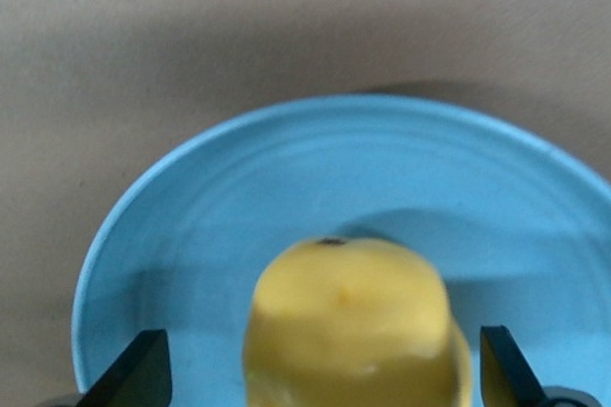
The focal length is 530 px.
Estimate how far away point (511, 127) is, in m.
0.150
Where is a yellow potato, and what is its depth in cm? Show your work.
Position in the image: (356, 358)
Opposite edges: (243, 357), (469, 357)
Apparent size = 469 - 243 = 226 px
Physical size: about 6.4 cm
Depth = focal length * physical size / apparent size = 530 * 6.4 / 226 = 15.0 cm
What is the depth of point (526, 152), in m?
0.151
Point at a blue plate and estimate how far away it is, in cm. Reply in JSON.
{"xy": [541, 251], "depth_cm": 16.2}
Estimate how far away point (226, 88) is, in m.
0.168
